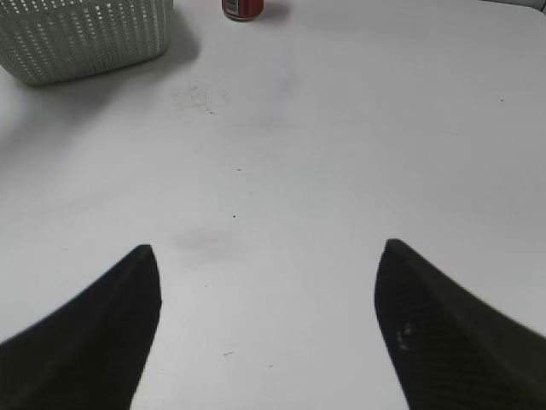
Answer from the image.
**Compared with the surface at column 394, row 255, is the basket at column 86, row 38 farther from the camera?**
yes

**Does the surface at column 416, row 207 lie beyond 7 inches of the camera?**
yes

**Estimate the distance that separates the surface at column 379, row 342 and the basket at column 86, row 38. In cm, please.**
38.7 centimetres

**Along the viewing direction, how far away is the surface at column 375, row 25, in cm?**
54.0 centimetres

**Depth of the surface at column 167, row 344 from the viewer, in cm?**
30.3 centimetres

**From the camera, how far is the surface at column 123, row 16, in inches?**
16.4 inches

